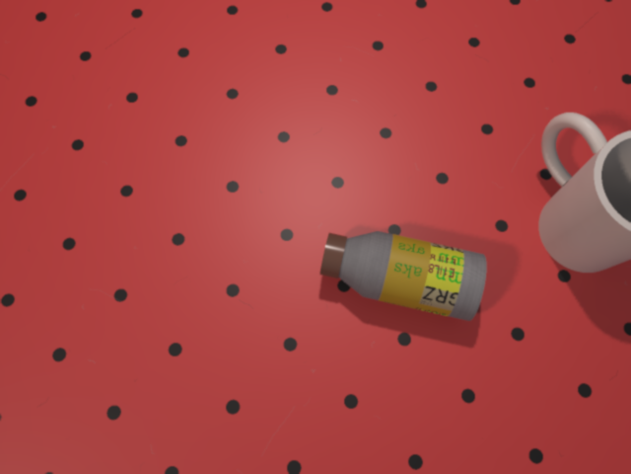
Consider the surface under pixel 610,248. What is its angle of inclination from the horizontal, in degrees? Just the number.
88
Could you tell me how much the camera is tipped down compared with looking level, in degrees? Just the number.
73
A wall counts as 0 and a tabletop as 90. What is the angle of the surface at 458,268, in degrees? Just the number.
80
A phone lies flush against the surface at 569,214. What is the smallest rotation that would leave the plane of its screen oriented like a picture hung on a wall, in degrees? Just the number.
2
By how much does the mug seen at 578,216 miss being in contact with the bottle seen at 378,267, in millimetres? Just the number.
56
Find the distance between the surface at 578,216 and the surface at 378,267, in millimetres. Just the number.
131
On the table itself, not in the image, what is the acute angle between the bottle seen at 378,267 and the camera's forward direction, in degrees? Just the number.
78
